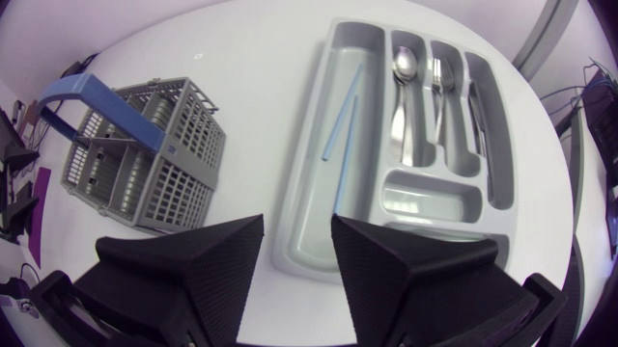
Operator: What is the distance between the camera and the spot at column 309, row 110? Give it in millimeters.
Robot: Roughly 233 millimetres.
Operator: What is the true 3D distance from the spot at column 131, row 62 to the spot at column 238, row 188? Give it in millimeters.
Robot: Roughly 551 millimetres.
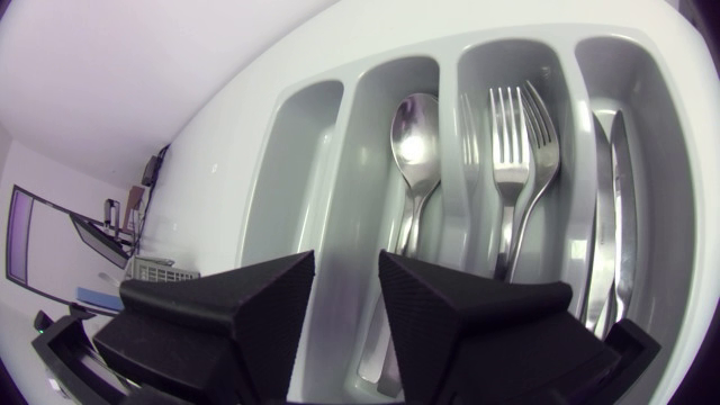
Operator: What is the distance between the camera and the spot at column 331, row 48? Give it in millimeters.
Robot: Roughly 299 millimetres.
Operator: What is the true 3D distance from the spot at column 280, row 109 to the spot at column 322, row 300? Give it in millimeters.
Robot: Roughly 156 millimetres.
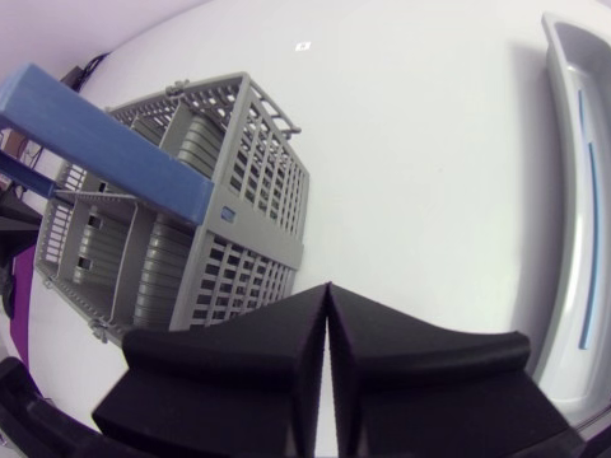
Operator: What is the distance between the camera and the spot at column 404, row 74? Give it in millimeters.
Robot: Roughly 240 millimetres.
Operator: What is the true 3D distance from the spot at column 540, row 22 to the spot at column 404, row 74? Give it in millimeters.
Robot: Roughly 233 millimetres.
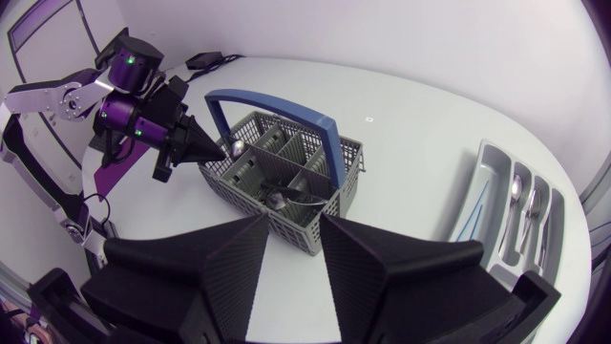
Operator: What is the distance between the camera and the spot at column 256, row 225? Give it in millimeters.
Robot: Roughly 83 millimetres.
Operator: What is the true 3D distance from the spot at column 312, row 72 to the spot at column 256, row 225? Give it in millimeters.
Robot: Roughly 735 millimetres.
